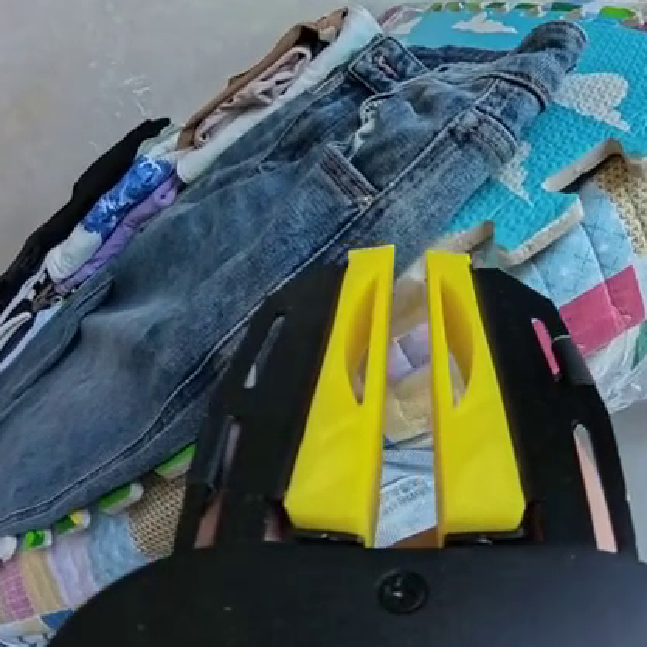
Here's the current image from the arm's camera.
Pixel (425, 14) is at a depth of 62 centimeters.
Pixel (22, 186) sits 109 centimeters from the camera.
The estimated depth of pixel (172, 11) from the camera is 88 centimeters.
